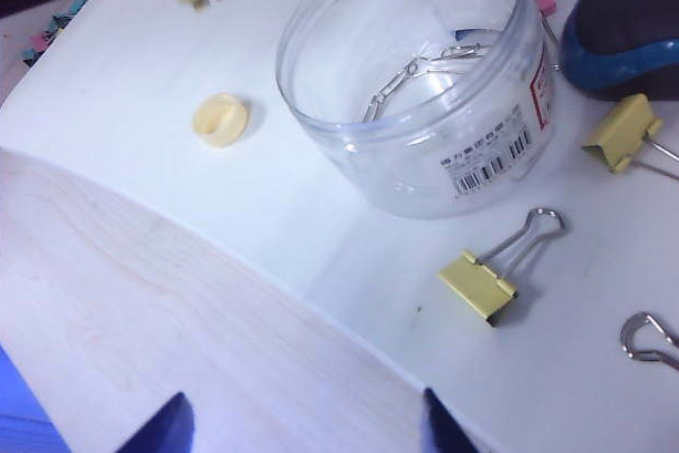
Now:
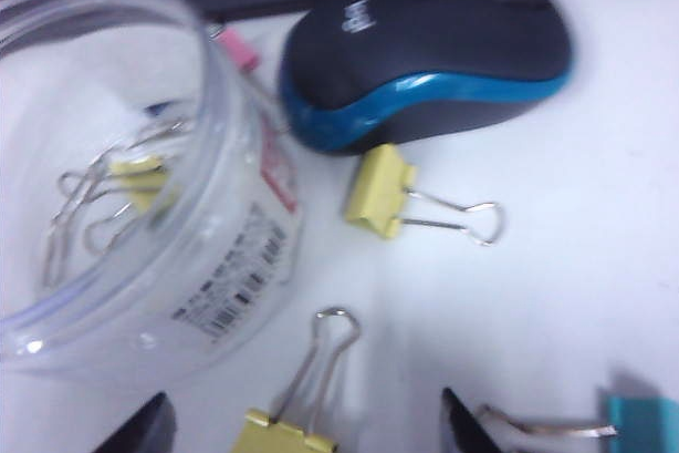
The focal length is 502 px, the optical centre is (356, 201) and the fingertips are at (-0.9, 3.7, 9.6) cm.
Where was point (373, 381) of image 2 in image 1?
[561, 268]
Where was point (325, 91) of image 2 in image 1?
[602, 39]
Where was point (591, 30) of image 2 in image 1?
out of view
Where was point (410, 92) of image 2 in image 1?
[678, 53]
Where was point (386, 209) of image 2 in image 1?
[622, 148]
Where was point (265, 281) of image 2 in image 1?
[505, 169]
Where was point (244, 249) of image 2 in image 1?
[500, 136]
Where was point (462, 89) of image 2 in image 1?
out of view
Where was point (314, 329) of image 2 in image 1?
[527, 219]
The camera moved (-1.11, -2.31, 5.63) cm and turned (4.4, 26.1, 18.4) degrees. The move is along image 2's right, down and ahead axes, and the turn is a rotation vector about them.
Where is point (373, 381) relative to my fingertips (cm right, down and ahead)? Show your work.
Match in image 1: (561, 268)
Lens distortion: small
Without the rotation = (561, 268) rotated by (-4.4, -26.1, -18.4) degrees = (342, 272)
Shift in y = 272 - 381 = -109 px
Pixels from centre = 272 - 201 = 71 px
Depth = (focal length * move down - pixels from centre * move ahead) / shift = (502 * (-2.31) - 71 * 5.63) / (-109) = (-1159.62 - 399.73) / (-109) = -1559.35 / (-109) = 14.3 cm
Right of the camera = (x - centre x) * depth / focal length = (373 - 356) * 14.3 / 502 = 0.5 cm
Down from the camera = (y - centre y) * depth / focal length = (381 - 201) * 14.3 / 502 = 5.1 cm
Offset = (right, down, depth) - fingertips = (0.5, 5.1, 14.3) - (-0.9, 3.7, 9.6) = (1.4, 1.4, 4.7) cm
Between the fingers? no
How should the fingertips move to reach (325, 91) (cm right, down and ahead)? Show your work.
Match in image 1: (602, 39)
Lens distortion: small
Without the rotation = (602, 39) rotated by (-4.4, -26.1, -18.4) degrees = (307, 65)
Shift in y = 65 - 91 = -26 px
Pixels from centre = 65 - 201 = -136 px
Depth = (focal length * move down - pixels from centre * move ahead) / shift = (502 * (-2.31) - (-136) * 5.63) / (-26) = (-1159.62 - (-765.68)) / (-26) = -393.94 / (-26) = 15.2 cm
Right of the camera = (x - centre x) * depth / focal length = (325 - 356) * 15.2 / 502 = -0.9 cm
Down from the camera = (y - centre y) * depth / focal length = (91 - 201) * 15.2 / 502 = -3.3 cm
Offset = (right, down, depth) - fingertips = (-0.9, -3.3, 15.2) - (-0.9, 3.7, 9.6) = (0.0, -7.0, 5.6) cm
Between the fingers? no
